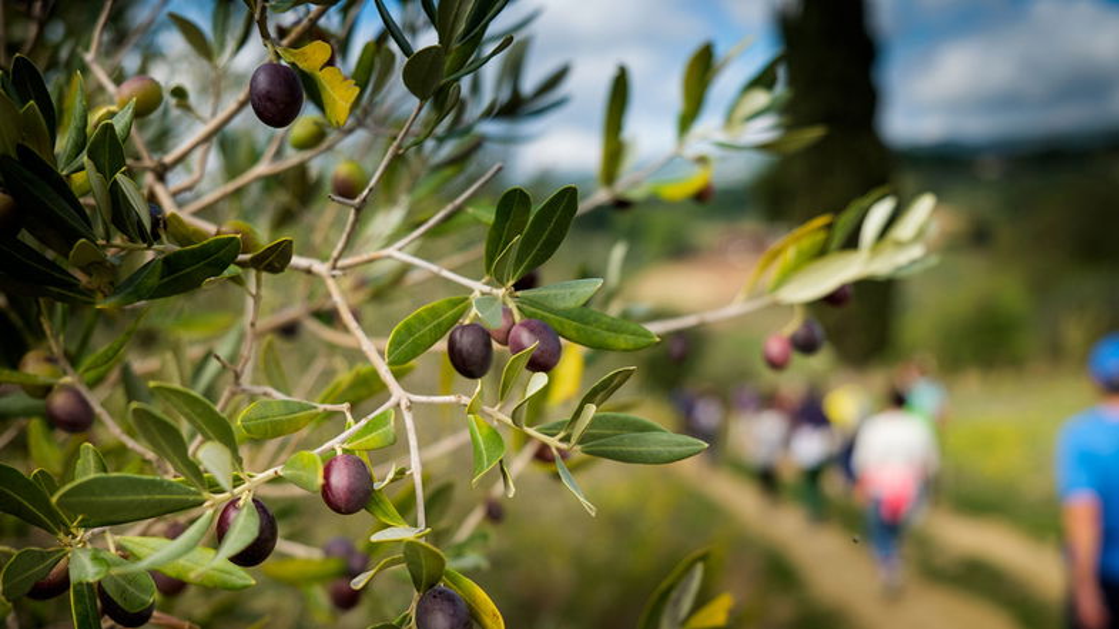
Question: gripper aperture needed for the olive branch stem at (369, 187) in millimeters?
Answer: 3

Question: narrower than 30 mm, the dark purple olive at (257, 544)? Reply YES or NO.
Answer: YES.

